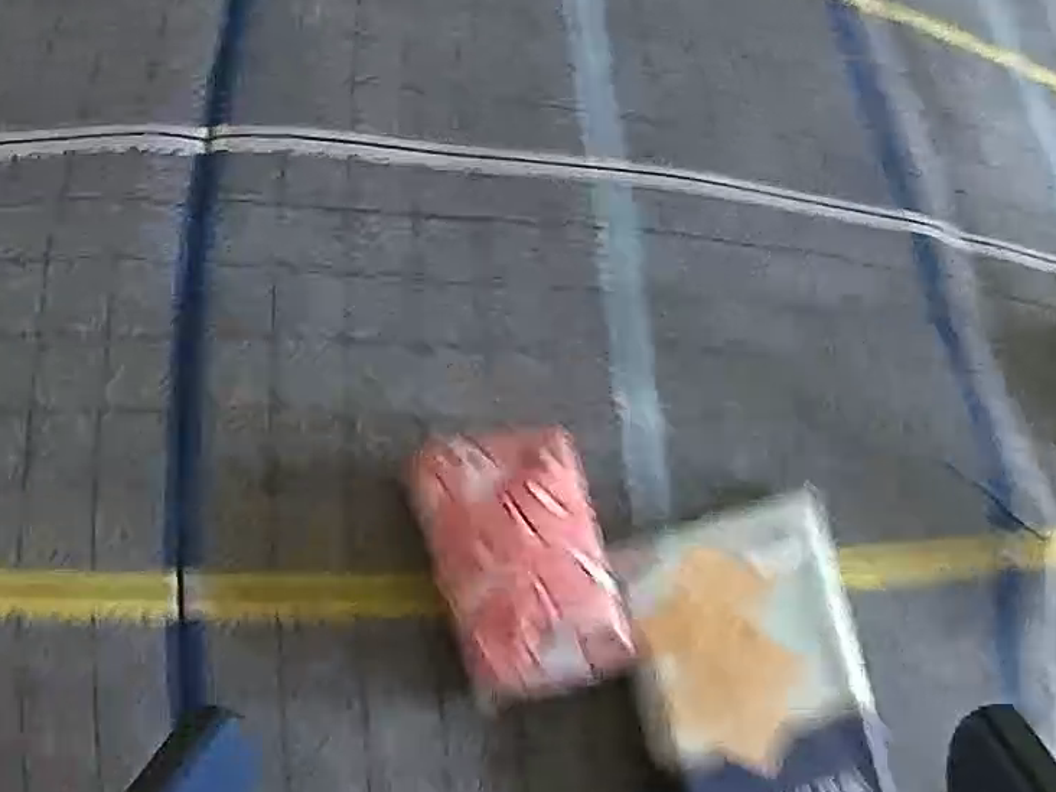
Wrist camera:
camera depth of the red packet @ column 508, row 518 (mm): 164
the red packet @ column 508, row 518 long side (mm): 51
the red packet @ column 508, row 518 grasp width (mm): 32
